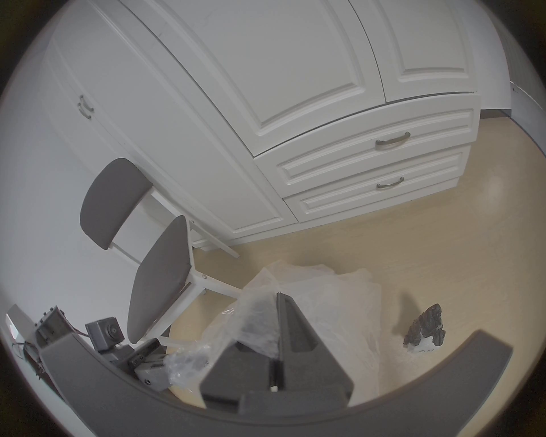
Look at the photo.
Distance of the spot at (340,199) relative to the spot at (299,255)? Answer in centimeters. 31 centimeters.
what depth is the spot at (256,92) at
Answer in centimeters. 28 centimeters.
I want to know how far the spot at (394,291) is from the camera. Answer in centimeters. 38 centimeters.
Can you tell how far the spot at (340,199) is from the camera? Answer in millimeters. 543 millimeters.
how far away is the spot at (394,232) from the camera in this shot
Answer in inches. 19 inches.
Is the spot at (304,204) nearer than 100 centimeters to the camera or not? Yep.
